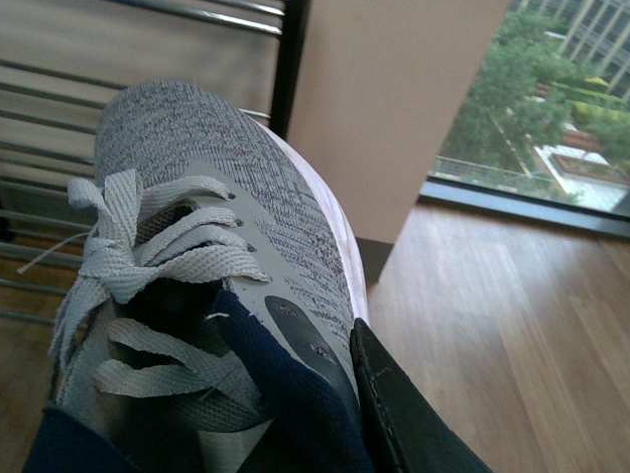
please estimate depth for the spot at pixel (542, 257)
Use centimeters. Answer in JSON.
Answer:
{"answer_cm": 107.4}
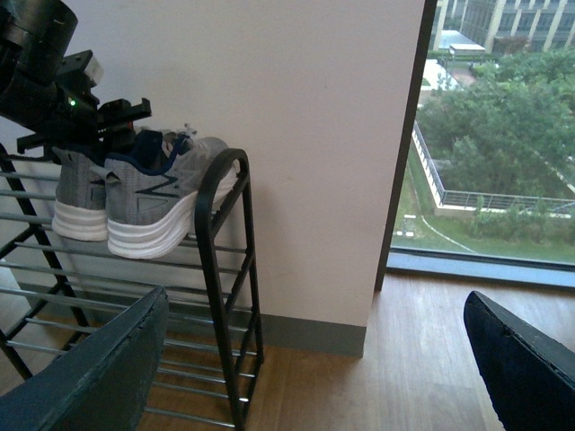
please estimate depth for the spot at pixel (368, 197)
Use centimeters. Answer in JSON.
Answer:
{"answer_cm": 61.6}
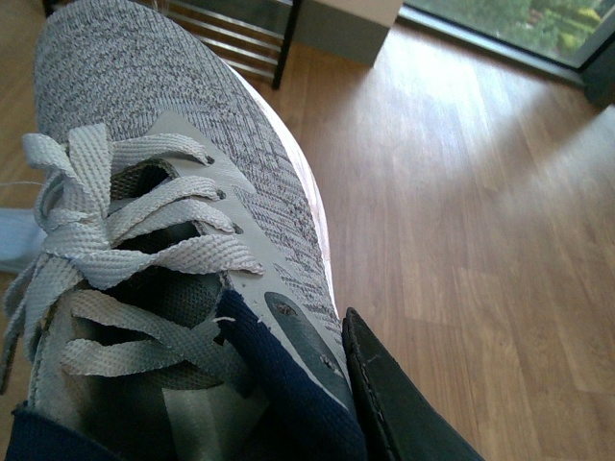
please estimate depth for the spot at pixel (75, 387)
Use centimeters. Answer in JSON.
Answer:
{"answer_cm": 8.2}
